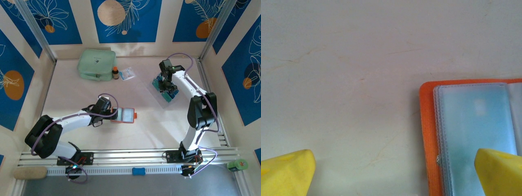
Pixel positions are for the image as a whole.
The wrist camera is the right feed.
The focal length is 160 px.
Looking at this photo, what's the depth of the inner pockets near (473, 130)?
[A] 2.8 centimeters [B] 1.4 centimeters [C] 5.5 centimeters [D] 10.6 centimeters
D

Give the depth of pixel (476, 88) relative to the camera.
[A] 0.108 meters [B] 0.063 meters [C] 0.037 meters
A

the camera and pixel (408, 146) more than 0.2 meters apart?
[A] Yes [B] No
B

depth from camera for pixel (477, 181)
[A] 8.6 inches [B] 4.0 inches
B

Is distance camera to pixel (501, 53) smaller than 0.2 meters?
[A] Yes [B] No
A

